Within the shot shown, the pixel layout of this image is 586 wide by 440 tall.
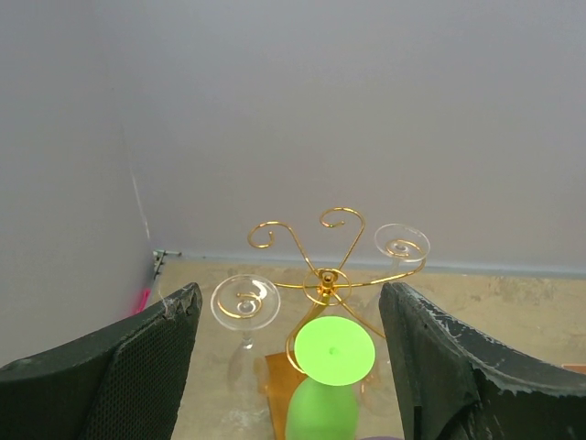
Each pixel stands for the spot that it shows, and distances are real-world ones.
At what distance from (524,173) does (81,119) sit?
79.0cm

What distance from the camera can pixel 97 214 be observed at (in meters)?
0.667

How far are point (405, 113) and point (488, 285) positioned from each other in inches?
18.51

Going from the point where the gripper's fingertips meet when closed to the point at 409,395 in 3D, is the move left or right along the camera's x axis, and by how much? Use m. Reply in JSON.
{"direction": "right", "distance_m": 0.033}

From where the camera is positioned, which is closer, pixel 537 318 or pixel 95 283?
pixel 95 283

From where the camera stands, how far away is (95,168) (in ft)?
2.143

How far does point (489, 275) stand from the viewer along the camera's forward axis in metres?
0.904

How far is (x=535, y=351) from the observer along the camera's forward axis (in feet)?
2.495

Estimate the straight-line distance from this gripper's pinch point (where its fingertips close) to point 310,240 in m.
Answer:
0.746

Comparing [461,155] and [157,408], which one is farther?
[461,155]

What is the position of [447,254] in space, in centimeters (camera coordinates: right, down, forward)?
(36.6, 8.1, 90.6)

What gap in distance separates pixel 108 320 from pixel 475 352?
75.6 cm

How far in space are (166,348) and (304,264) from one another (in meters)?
0.807

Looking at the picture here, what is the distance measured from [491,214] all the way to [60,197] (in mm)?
794

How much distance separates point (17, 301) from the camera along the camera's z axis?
49.4 centimetres

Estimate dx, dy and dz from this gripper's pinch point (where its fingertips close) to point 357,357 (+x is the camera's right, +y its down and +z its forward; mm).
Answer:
(57, 100, 210)

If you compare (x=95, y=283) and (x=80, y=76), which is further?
(x=95, y=283)

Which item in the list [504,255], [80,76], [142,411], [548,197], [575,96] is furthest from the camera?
[504,255]

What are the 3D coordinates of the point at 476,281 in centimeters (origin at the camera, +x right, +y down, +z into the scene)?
(43.1, 14.5, 88.9)

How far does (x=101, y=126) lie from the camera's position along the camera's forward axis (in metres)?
0.661

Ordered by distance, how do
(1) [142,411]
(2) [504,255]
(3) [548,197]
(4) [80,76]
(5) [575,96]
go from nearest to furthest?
(1) [142,411], (4) [80,76], (5) [575,96], (3) [548,197], (2) [504,255]

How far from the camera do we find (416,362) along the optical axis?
0.114 metres

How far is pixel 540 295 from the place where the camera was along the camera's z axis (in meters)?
0.861

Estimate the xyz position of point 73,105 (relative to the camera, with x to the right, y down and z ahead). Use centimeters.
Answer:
(-31.1, -16.2, 58.1)

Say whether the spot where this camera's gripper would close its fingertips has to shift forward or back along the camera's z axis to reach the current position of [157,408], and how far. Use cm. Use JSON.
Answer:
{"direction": "back", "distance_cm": 3.9}

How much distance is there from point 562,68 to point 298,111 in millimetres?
442

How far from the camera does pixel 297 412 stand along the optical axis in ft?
1.352
